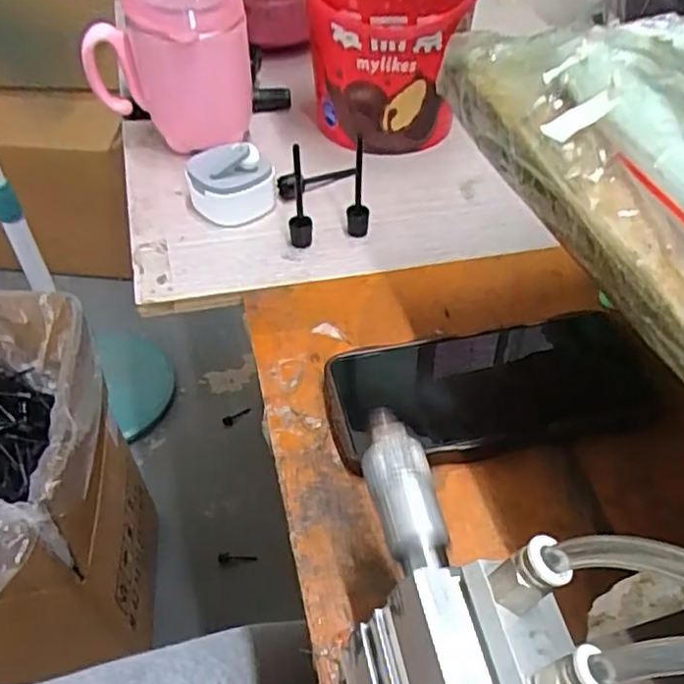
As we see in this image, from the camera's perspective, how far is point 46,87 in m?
1.472

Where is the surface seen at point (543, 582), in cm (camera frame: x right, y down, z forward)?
(5.3, 6.4, 16.4)

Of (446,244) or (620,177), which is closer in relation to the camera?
(620,177)

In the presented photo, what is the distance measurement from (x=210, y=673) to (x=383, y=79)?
0.432 m

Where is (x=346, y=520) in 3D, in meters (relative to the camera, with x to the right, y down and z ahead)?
(0.002, 0.086, 0.300)

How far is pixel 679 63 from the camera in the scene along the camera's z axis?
0.943ft

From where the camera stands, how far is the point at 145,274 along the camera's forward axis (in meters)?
0.443

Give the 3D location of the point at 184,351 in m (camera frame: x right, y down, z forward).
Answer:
(-0.360, 0.044, 1.552)

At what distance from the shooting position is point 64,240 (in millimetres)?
1403

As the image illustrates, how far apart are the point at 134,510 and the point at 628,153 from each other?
2.878ft

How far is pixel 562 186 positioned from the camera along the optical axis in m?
0.251

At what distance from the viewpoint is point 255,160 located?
1.555 feet

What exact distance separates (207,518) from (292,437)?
87.8cm

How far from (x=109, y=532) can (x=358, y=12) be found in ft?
2.165

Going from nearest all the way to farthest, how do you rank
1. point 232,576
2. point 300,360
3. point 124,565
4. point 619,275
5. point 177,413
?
point 619,275 < point 300,360 < point 124,565 < point 232,576 < point 177,413

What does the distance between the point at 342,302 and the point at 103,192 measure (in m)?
1.094

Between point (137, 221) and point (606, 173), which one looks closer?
point (606, 173)

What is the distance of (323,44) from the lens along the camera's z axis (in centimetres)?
52.5

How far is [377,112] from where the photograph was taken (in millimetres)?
525

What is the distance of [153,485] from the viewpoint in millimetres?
1199

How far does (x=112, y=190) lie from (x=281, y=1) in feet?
2.799

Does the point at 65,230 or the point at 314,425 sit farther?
the point at 65,230

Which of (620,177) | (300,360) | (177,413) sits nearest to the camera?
(620,177)
